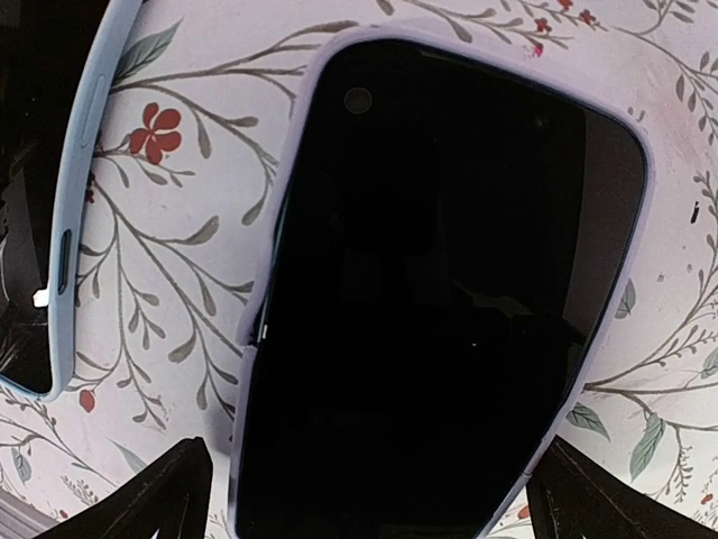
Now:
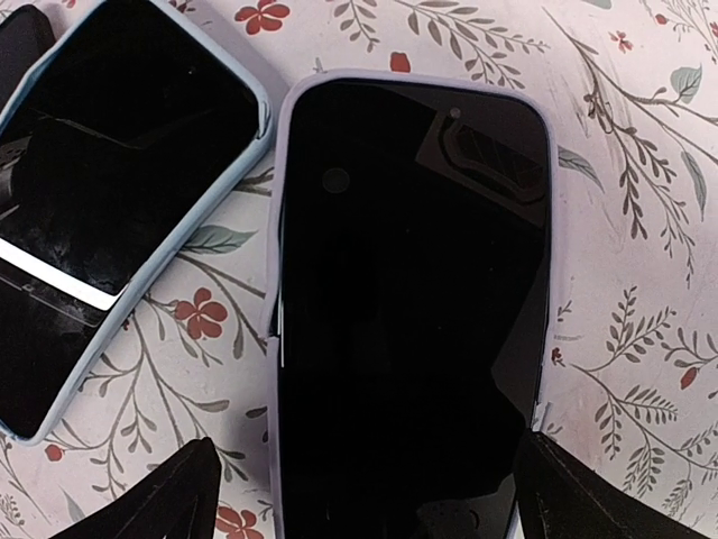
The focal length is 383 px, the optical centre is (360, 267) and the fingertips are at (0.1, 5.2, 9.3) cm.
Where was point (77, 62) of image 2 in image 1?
out of view
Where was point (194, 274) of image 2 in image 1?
[135, 97]
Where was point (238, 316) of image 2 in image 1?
[192, 109]
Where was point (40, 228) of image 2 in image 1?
out of view
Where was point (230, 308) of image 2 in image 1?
[181, 106]
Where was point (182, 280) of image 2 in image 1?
[125, 111]
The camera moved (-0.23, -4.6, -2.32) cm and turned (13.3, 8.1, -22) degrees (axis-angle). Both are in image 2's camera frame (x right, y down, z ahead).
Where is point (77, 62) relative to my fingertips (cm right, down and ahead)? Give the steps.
In image 1: out of view, so can't triangulate
Depth ≈ 7.8 cm
Right of the camera ≈ -8.2 cm
Down from the camera ≈ -5.9 cm
From the fingertips = (right, down, depth) − fingertips = (-8.2, -5.9, 7.8) − (0.1, 5.2, 9.3) = (-8.3, -11.1, -1.5) cm
Between the fingers? no
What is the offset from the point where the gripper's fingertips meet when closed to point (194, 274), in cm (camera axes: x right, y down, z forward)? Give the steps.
In image 1: (135, 97)
Lens distortion: too large to triangulate
Depth ≈ 10.2 cm
Right of the camera ≈ -4.7 cm
Down from the camera ≈ 0.2 cm
From the fingertips = (right, down, depth) − fingertips = (-4.7, 0.2, 10.2) − (0.1, 5.2, 9.3) = (-4.8, -5.0, 0.9) cm
Between the fingers? no
